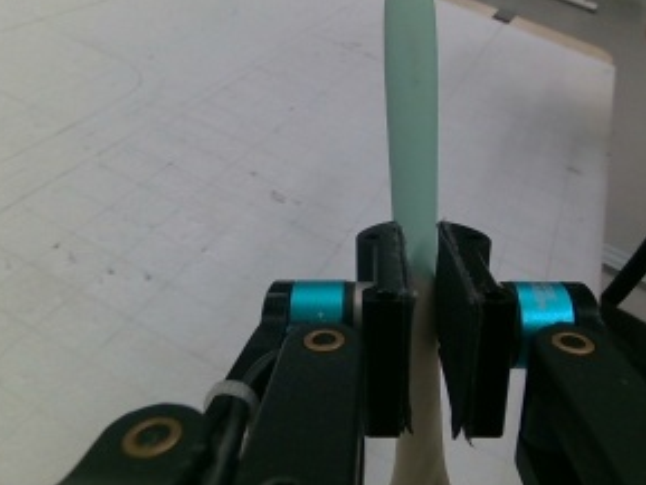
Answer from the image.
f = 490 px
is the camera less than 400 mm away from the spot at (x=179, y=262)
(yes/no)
yes
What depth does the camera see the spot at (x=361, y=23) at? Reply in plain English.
The distance between the lens and the spot at (x=361, y=23) is 413 mm.
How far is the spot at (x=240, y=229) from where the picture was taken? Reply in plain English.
In this image, the depth of the spot at (x=240, y=229) is roughly 224 mm.
